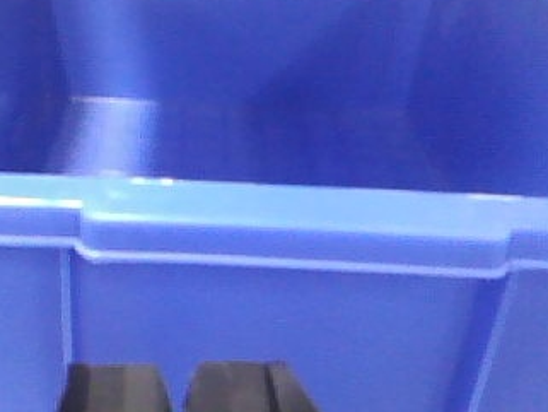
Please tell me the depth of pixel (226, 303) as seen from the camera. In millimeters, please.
Its depth is about 266 mm.
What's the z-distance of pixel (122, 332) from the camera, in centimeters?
27.3 cm, roughly.
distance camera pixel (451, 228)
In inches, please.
9.5 in or so.
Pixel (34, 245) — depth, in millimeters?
Maybe 250 mm.
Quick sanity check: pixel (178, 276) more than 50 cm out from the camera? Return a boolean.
False
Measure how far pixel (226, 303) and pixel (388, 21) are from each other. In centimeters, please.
Best guess: 47.3 cm.
